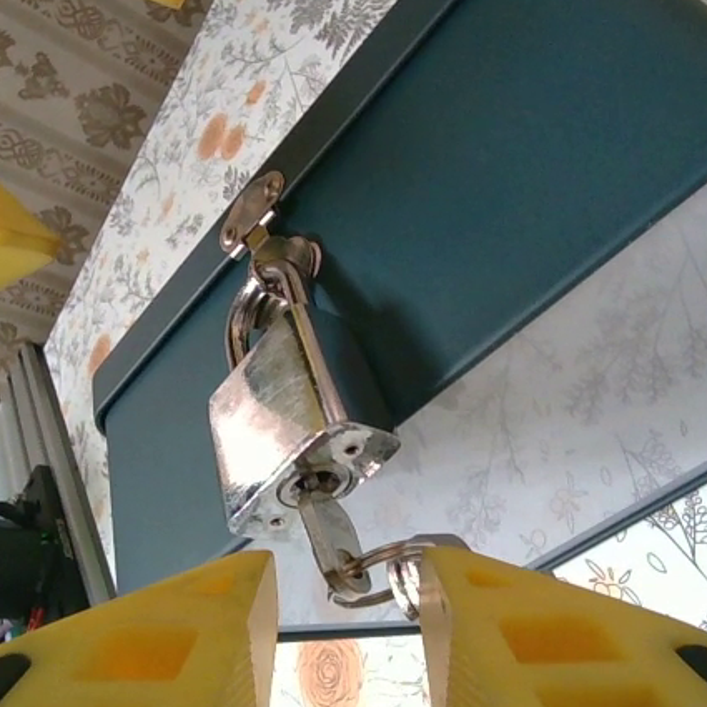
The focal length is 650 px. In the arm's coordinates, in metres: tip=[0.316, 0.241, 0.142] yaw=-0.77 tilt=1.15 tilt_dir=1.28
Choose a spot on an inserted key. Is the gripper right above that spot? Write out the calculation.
Inserted key: pixel (330, 534)
Where the gripper would land: (349, 578)
Offset right in the image ~ 0.000 m
Offset up in the image ~ 0.006 m
Image right, in the arm's axes = (cos(yaw), sin(yaw)) = (cos(-0.77), sin(-0.77)) = (0.718, -0.696)
Image up, in the arm's axes = (-sin(yaw), cos(yaw)) = (0.696, 0.718)
Move = offset right * image right + offset up * image up = 0.000 * (0.718, -0.696) + 0.006 * (0.696, 0.718) = (0.004, 0.004) m
Goal = tip + move = (0.316, 0.241) + (0.004, 0.004) = (0.320, 0.245) m
Length of the move = sqrt(0.004**2 + 0.004**2) = 0.006 m
Lined up (within 0.02 m)? 0.006 < 0.02, so yes
